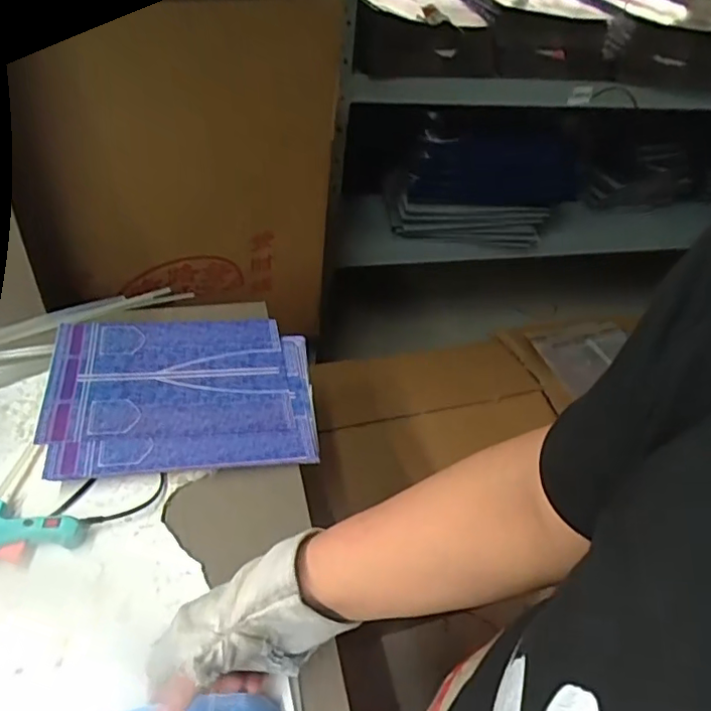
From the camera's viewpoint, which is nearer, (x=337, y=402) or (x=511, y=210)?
(x=337, y=402)

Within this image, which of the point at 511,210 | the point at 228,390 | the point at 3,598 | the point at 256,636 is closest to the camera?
the point at 256,636

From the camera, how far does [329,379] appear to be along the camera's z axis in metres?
1.124

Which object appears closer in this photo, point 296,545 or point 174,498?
point 296,545

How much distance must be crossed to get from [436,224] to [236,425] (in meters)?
1.173

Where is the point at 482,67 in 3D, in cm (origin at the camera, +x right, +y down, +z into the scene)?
(32.6, -73.5, 147.2)

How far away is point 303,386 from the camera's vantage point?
2.478 ft

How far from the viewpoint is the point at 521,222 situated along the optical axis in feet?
5.749

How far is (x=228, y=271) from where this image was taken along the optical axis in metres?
1.048

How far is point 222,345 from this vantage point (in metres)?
0.789

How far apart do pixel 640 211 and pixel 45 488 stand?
212.9 centimetres

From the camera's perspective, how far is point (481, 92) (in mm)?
1473

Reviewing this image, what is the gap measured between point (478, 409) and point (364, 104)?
79.9 centimetres

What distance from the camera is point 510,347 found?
4.392ft

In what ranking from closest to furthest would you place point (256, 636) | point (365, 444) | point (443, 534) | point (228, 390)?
point (443, 534), point (256, 636), point (228, 390), point (365, 444)

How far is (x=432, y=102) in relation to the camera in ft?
4.886

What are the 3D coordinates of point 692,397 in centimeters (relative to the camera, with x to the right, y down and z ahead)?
(10.7, 1.3, 18.2)

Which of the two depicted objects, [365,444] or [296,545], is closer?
[296,545]

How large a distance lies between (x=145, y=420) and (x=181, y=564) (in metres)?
0.184

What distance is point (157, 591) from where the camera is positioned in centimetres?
53.9

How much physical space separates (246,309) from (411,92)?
83.8cm

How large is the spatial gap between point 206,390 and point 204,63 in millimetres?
589

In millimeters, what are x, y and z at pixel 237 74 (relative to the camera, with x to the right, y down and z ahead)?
(-202, -480, 982)
